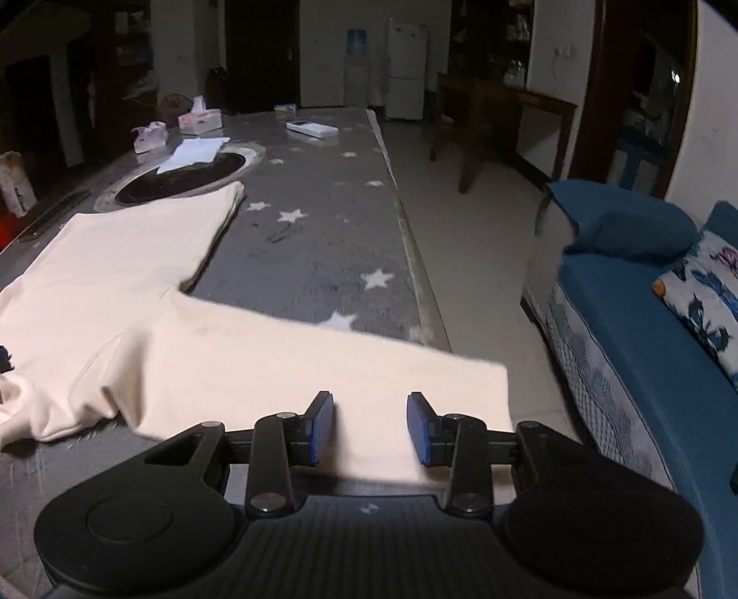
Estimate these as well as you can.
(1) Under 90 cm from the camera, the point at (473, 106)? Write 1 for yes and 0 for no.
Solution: 0
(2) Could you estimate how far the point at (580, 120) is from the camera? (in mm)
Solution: 1633 mm.
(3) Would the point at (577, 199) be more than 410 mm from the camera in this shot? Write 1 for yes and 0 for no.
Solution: 1
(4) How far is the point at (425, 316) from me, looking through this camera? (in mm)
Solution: 229 mm.
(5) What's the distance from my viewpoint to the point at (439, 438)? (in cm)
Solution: 9.5 cm.
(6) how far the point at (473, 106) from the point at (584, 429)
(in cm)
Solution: 182.6 cm.
